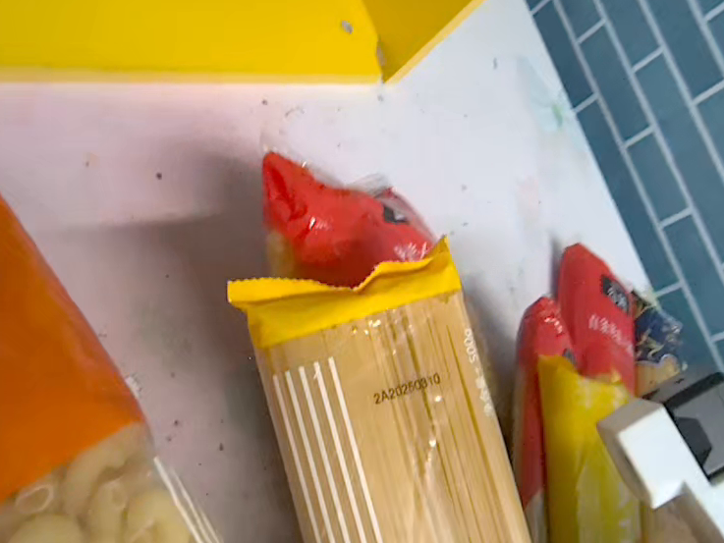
Operator: How much further away from here is the spot at (251, 85) than the spot at (332, 331) (millimetres)? Tell me briefly.
Robot: Roughly 150mm farther from the camera.
Operator: How much further away from here is the spot at (548, 190) than the spot at (602, 375) (millimetres)? Tell me briefly.
Robot: Roughly 116mm farther from the camera.
Operator: How much further away from here is the spot at (493, 243) than the spot at (28, 246) (millimetres)? Tell me briefly.
Robot: Roughly 266mm farther from the camera.
Operator: Let me know the depth of the spot at (482, 239). (in millimetres) Tell me briefly.
Robot: Estimated at 498mm.
Operator: The spot at (482, 239) and the spot at (332, 331): distance (millimetres)? Tell me briefly.
Robot: 270mm or so.
